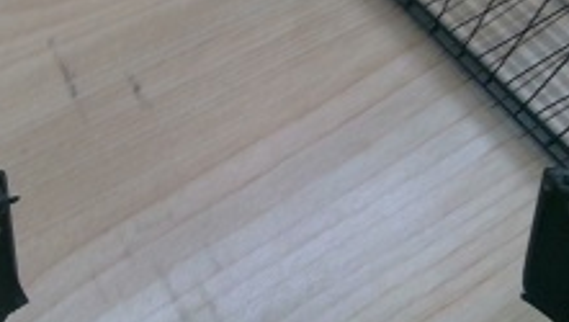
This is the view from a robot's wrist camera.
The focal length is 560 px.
foreground pick, the spot at (181,45) vs the spot at (335,240) = spot at (335,240)
the spot at (52,88) depth from viewpoint (cm) = 19
direct distance the spot at (335,240)–the spot at (287,140) (cm) = 4
the spot at (526,204) camera depth (cm) = 18
